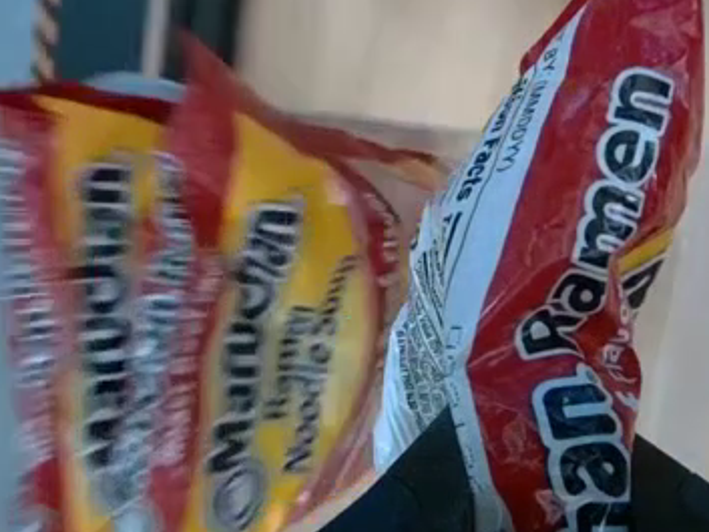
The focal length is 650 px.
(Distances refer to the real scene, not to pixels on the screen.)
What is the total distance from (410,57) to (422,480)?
0.202 metres

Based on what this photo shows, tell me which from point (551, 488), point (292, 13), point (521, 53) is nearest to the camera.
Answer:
point (551, 488)

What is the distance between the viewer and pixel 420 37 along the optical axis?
0.798 ft

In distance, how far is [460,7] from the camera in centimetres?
23.8

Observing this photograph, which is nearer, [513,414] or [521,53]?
[513,414]

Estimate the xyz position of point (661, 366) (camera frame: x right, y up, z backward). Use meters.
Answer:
(0.114, -0.037, -0.226)

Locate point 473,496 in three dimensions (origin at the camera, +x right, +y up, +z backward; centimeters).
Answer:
(1.3, -2.5, -6.9)

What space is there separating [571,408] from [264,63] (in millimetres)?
222

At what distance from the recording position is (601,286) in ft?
0.251

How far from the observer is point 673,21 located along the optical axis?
0.084 meters

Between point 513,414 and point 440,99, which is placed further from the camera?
point 440,99

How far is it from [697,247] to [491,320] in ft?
0.577

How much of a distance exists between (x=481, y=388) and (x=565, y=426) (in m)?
0.011

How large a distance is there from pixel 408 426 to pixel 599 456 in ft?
0.115

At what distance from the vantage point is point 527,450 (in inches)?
2.74

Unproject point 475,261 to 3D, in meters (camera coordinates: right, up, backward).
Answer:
(0.016, 0.000, -0.086)

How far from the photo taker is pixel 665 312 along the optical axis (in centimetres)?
22.4

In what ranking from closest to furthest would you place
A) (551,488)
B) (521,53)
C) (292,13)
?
1. (551,488)
2. (521,53)
3. (292,13)

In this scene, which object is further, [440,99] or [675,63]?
[440,99]

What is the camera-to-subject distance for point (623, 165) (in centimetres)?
8.0

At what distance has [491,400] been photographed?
0.243 feet

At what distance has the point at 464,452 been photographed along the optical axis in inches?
3.00
